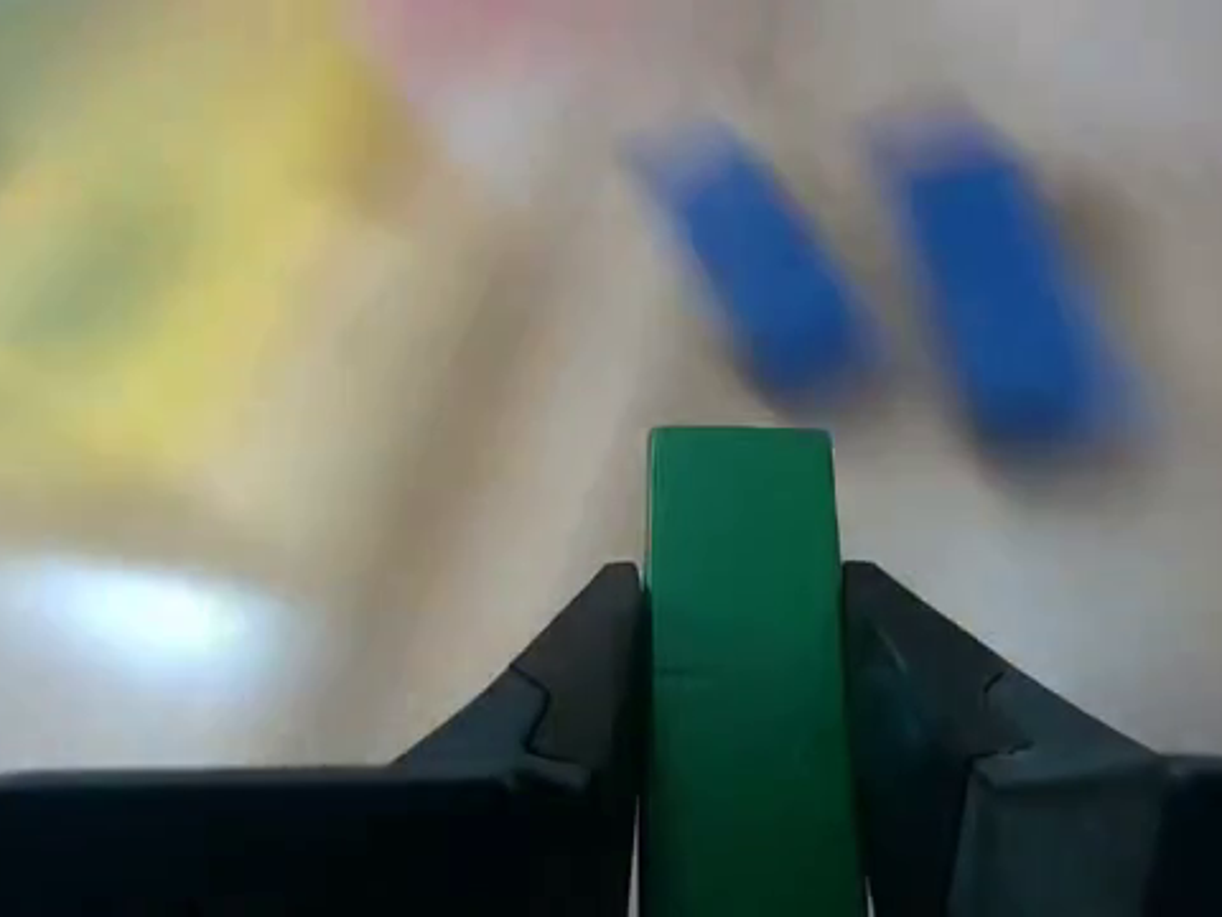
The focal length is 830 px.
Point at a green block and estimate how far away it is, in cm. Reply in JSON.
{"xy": [749, 852], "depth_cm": 8.2}
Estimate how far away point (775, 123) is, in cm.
22.2
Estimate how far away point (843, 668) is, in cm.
8.7
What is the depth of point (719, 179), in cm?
19.4
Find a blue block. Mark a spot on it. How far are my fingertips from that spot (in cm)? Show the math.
Where the fingertips would meet: at (734, 610), depth ~ 11.0 cm
Blue block: at (795, 327), depth ~ 16.2 cm
Ahead = object depth - fingertip depth = 16.2 - 11.0 = 5.2 cm
Right of the fingertips ~ 1.7 cm
Down from the fingertips ~ -4.6 cm
Straight-line distance = sqrt(ahead**2 + right**2 + down**2) = sqrt(5.2**2 + 1.7**2 + (-4.6)**2) = 7.1 cm
